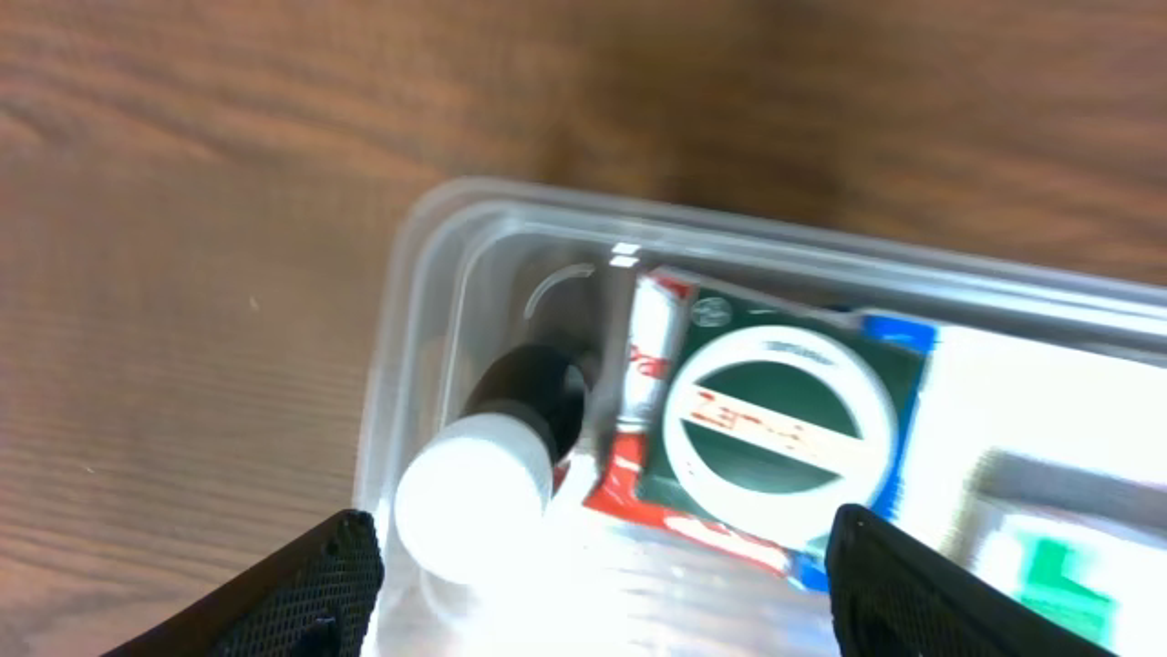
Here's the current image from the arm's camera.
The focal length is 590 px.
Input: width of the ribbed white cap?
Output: 3.5 cm
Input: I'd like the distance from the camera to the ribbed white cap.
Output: 11.9 cm
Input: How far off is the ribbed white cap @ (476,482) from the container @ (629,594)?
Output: 14.7 cm
